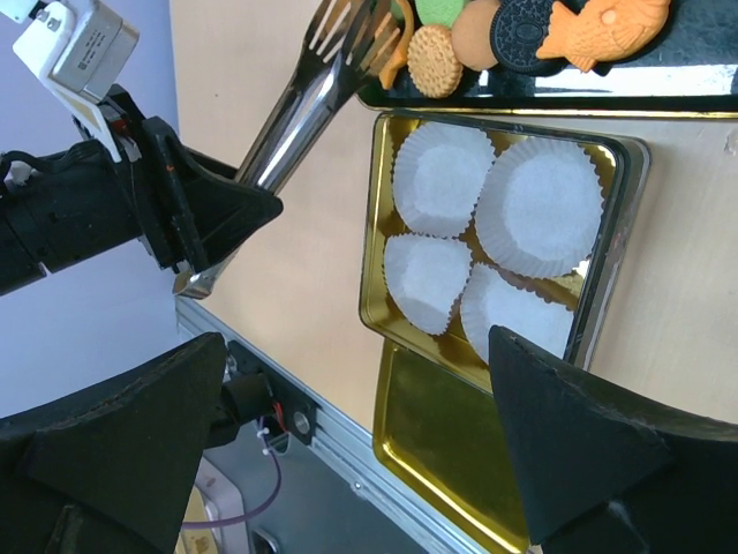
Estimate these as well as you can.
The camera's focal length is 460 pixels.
(1) What is the depth value of the cookies at 435,59 in mm?
Solution: 312 mm
(2) Depth order question: does the point at 283,29 come after the point at 647,215 going away from the camera? Yes or no?
Solution: Yes
(3) What depth would a depth sensor at the camera report for the point at 504,277 in mm?
Solution: 301 mm
(4) How far away does the point at 505,341 sit from the point where this was shot in mm?
Solution: 129 mm
(5) I'd like the distance from the camera to the point at 183,245. Give it in mm.
Solution: 287 mm
(6) Camera-to-point at 120,237 range in mm?
Solution: 274 mm
(7) What's the distance from my viewpoint to the point at 108,187 in mm?
Solution: 257 mm
(8) What's the as-the-crow-flies distance from the cookies at 435,59 to the point at 505,341 in mm?
Solution: 249 mm
